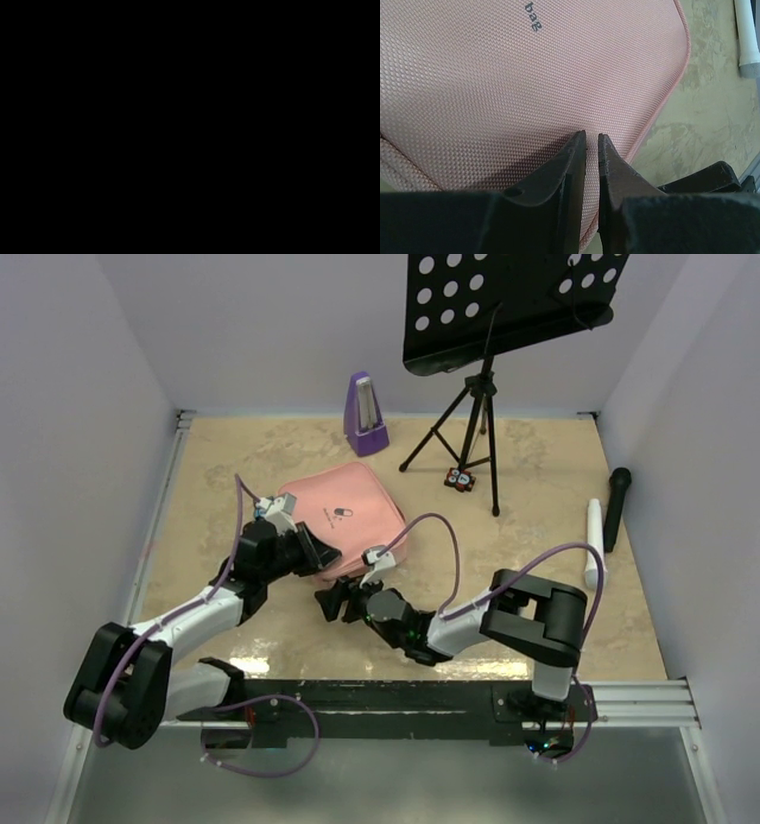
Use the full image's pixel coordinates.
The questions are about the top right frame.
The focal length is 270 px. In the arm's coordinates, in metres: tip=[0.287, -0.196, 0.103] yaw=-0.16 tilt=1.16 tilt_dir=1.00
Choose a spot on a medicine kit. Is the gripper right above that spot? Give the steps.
Medicine kit: at (484, 65)
Spot straight below the gripper: (590, 139)
Gap right in the image: about -0.059 m
Gap up in the image: about 0.031 m
Image right, in the arm's axes = (cos(yaw), sin(yaw)) = (cos(-0.16), sin(-0.16)) = (0.987, -0.159)
Image up, in the arm's axes = (-sin(yaw), cos(yaw)) = (0.159, 0.987)
Move = gap right * image right + gap up * image up = -0.059 * (0.987, -0.159) + 0.031 * (0.159, 0.987) = (-0.053, 0.040) m
Goal = tip + move = (0.287, -0.196) + (-0.053, 0.040) = (0.234, -0.156) m
Length of the move = sqrt((-0.053)^2 + 0.040^2) = 0.066 m
Lined up (within 0.02 m)? 0.066 >= 0.02, so no
